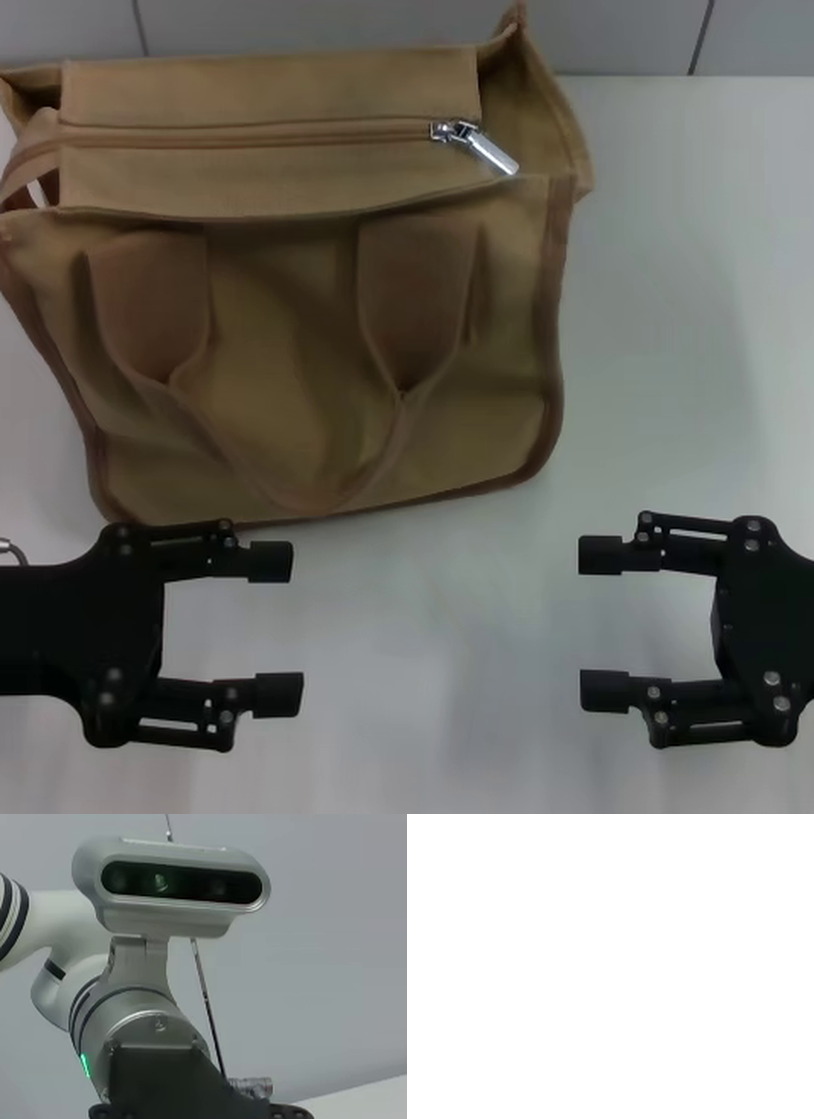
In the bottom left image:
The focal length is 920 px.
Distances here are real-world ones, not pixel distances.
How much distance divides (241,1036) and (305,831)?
200 millimetres

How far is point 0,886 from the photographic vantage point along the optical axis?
57.0 centimetres

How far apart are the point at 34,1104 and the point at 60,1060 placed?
4.6 centimetres

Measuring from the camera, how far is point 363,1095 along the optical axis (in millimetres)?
823

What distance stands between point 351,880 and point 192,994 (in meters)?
0.18

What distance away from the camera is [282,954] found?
870 millimetres

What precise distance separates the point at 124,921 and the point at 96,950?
0.13 m

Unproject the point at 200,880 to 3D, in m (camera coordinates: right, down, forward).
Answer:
(-0.002, -0.044, 0.471)

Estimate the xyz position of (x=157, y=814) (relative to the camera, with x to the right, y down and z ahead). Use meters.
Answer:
(-0.042, -0.138, 0.840)

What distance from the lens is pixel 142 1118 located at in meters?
0.40

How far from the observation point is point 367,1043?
0.89m

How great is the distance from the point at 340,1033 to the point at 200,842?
0.22 m

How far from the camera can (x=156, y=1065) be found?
1.451 feet

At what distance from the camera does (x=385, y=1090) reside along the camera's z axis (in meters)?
0.83

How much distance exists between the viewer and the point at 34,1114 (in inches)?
32.40

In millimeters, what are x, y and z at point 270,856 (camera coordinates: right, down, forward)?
(62, -102, 858)

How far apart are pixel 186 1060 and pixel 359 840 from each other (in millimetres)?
473

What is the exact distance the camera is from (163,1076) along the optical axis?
1.420ft
